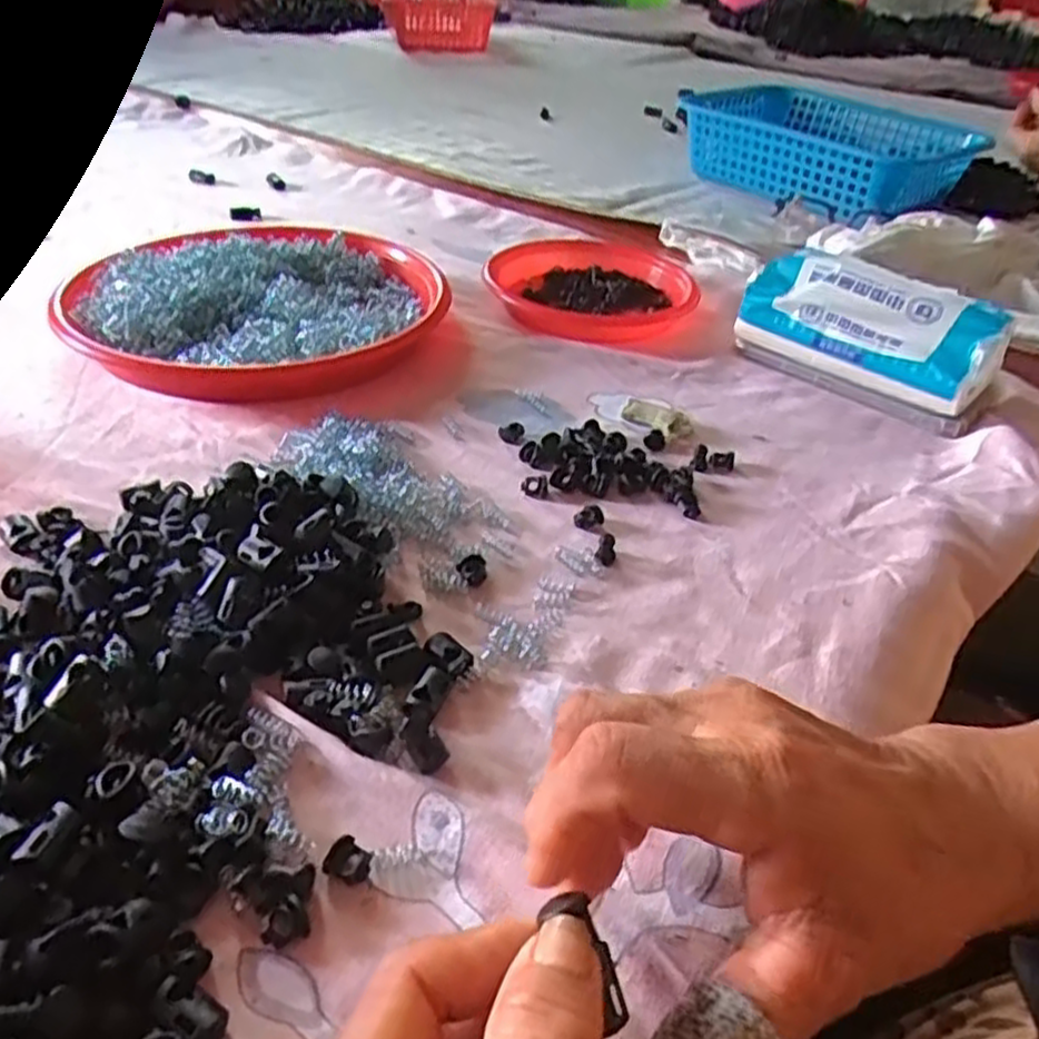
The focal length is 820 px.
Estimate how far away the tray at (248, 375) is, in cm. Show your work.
Edge pixels: (48, 310), (448, 310)
True size: about 27.6 cm
Size in pixels = 448 - 48 = 400 px
Depth = focal length * true size / size in pixels = 820 * 27.6 / 400 = 56.6 cm
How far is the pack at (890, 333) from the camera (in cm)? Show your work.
Edge pixels: (746, 284), (998, 370)
True size: about 17.9 cm
Size in pixels = sqrt((998 - 746)^2 + (370 - 284)^2) = 266 px
Depth = focal length * true size / size in pixels = 820 * 17.9 / 266 = 55.2 cm
